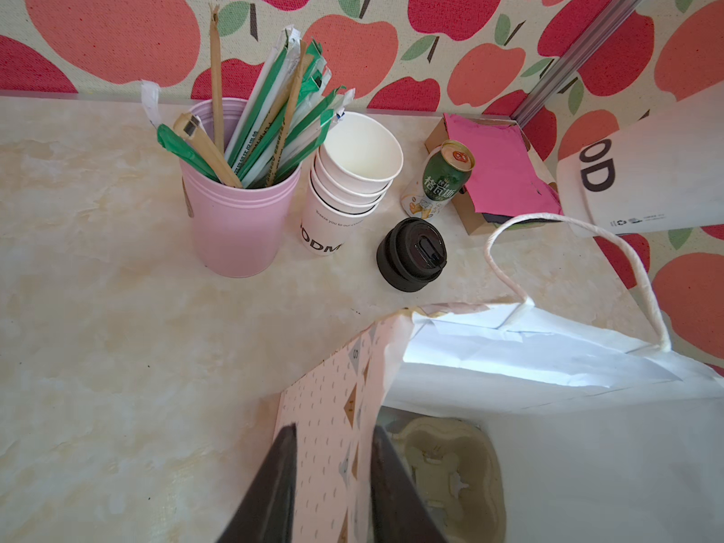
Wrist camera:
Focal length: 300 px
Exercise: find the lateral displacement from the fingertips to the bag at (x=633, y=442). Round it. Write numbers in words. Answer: Right twenty-one centimetres
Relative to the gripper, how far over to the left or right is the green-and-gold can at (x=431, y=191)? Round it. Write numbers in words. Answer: Right fifteen centimetres
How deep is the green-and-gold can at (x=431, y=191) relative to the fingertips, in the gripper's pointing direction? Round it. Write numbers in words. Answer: Thirty-nine centimetres
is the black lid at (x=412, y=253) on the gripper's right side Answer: Yes
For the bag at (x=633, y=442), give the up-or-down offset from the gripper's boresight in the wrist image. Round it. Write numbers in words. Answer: Down eleven centimetres
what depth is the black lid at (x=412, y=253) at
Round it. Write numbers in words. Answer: Forty centimetres
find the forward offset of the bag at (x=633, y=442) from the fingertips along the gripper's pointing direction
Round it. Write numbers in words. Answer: Seven centimetres
